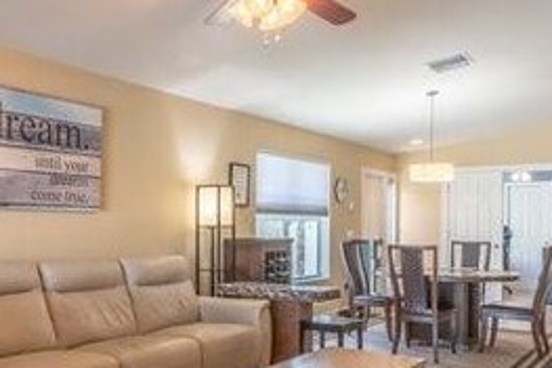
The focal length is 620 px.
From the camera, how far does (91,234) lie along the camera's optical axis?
446cm

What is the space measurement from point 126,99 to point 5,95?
116 cm

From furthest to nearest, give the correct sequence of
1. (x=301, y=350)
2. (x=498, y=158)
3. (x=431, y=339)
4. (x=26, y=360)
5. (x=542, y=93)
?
(x=498, y=158) → (x=542, y=93) → (x=431, y=339) → (x=301, y=350) → (x=26, y=360)

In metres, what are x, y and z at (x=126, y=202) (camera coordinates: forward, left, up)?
(4.78, 1.20, -0.16)

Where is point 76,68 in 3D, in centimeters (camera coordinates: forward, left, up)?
(438, 146, 83)

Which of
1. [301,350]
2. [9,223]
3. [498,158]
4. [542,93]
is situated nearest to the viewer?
[9,223]

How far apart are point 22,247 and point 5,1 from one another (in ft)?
5.20

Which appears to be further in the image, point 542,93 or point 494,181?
point 494,181

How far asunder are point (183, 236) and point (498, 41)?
2948mm

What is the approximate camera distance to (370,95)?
6295mm

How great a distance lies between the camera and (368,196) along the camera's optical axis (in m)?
9.32

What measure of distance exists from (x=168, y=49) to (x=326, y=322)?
2.32 metres

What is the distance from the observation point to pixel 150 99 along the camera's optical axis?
200 inches

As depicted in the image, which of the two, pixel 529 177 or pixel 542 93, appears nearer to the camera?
pixel 542 93

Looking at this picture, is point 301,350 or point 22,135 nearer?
point 22,135

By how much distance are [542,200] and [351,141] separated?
3098mm

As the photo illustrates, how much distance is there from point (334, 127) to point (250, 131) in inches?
58.9

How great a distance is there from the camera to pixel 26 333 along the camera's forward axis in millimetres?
3344

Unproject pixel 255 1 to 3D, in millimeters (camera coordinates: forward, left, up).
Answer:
(2735, 106, 780)

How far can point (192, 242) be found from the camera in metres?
5.50

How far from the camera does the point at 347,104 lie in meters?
6.52

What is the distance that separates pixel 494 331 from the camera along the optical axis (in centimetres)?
609

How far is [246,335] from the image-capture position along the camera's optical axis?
427 cm
